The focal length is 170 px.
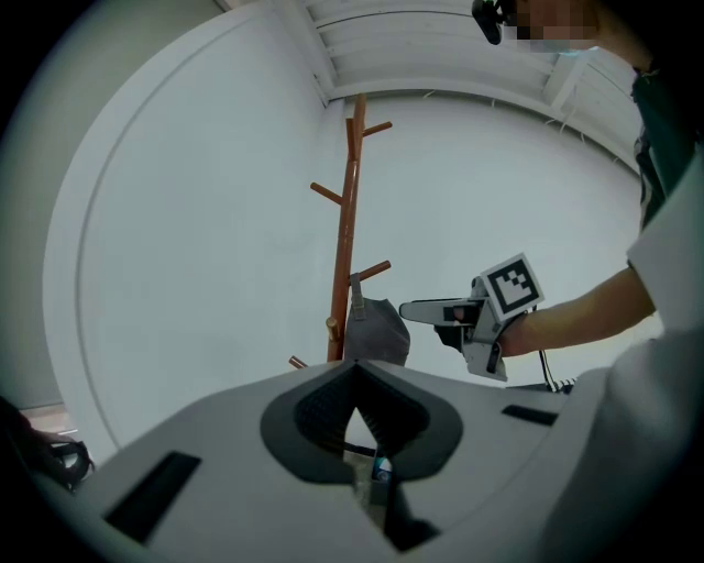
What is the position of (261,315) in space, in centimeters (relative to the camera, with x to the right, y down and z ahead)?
(-42.8, 15.5, 70.7)

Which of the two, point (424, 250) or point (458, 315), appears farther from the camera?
point (424, 250)

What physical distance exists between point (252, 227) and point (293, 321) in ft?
1.755

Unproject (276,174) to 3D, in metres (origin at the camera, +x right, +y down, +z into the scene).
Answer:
(-0.399, -0.561, 0.731)

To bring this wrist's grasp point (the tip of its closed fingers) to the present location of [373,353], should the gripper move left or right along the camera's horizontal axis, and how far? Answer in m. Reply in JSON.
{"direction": "right", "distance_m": 0.027}

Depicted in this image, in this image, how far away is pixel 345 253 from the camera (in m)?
0.328

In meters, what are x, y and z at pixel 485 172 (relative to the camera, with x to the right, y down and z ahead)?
(0.822, -0.684, 0.755)

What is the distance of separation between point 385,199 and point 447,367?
100.6cm

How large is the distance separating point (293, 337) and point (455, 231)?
1.080 metres

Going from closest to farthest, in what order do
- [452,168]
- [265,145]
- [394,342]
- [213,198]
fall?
[394,342] < [213,198] < [265,145] < [452,168]

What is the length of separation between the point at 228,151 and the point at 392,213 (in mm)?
856

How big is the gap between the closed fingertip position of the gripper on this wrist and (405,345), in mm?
206

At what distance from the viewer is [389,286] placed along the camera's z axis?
879mm

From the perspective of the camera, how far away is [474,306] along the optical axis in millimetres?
192

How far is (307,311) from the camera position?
0.971 meters

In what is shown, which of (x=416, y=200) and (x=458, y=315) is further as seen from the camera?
(x=416, y=200)

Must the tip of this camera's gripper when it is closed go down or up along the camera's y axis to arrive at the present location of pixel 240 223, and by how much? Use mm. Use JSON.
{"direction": "up", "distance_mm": 296}

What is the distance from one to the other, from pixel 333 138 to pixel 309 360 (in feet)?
5.103

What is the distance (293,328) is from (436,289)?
0.807m

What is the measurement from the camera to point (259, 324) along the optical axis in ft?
2.277

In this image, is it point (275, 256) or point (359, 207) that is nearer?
point (275, 256)

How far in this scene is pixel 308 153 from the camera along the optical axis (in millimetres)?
928

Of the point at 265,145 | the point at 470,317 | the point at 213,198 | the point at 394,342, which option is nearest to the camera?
the point at 470,317

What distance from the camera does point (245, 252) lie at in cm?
63.0

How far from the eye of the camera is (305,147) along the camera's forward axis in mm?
893

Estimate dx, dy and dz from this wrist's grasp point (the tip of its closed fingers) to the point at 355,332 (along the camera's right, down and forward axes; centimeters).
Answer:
(-0.4, 3.5, 17.0)

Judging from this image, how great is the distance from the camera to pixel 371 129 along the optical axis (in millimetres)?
346
